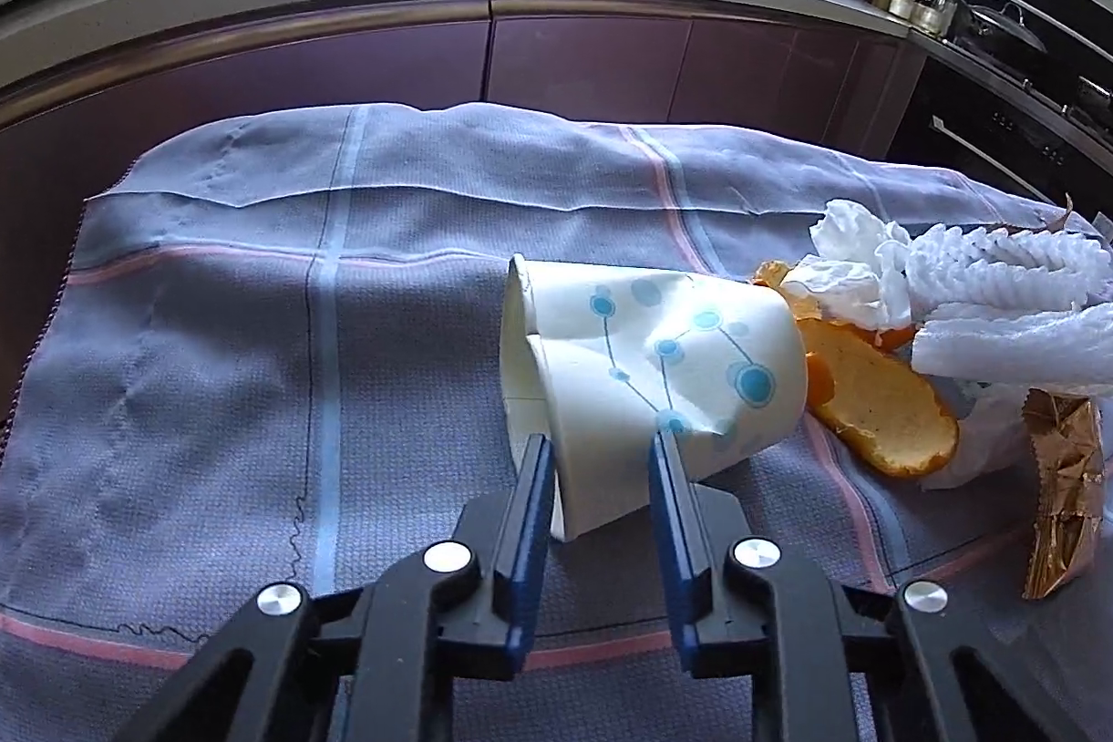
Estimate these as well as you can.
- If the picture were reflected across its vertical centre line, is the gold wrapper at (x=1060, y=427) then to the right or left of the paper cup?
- Left
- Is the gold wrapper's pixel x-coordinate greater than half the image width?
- Yes
